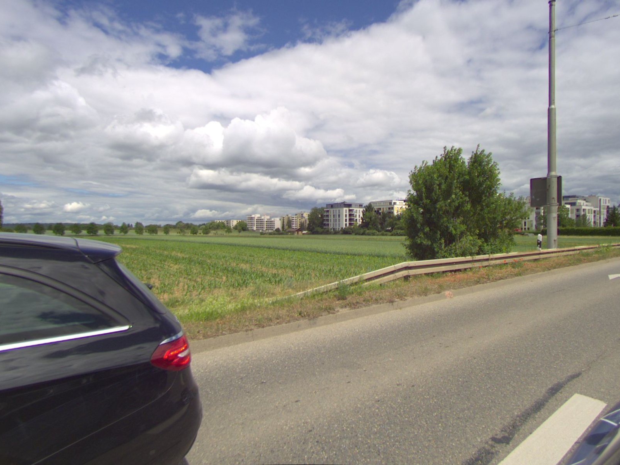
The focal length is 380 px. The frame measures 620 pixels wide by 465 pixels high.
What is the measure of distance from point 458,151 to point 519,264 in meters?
4.25

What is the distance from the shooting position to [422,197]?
10.7m

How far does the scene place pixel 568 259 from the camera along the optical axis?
14.4 m

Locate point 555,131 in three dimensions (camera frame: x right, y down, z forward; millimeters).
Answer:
(10271, -4055, 16183)

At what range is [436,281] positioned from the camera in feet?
29.0

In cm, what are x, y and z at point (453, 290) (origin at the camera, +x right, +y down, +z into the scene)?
(308, 121, 835)

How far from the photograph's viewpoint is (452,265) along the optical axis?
10135mm

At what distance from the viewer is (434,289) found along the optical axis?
8051 mm

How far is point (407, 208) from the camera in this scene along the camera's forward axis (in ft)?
36.0

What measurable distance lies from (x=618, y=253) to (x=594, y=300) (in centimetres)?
1315

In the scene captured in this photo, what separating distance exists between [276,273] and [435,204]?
11734 mm

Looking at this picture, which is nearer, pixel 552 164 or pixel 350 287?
pixel 350 287

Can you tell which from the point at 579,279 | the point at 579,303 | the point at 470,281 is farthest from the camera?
the point at 579,279

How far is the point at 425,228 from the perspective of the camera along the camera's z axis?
1063 cm

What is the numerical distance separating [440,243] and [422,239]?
3.46 feet

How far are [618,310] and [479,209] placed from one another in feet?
15.4

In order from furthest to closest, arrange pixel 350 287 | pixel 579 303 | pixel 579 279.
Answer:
pixel 579 279, pixel 579 303, pixel 350 287

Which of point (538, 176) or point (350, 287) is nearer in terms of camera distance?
point (350, 287)

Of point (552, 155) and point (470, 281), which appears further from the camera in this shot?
point (552, 155)

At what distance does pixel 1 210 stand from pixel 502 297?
21136mm

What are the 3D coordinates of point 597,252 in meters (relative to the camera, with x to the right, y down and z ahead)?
(12.94, 0.87, 17.53)

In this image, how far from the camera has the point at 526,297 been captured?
26.9 ft

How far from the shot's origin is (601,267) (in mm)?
14134
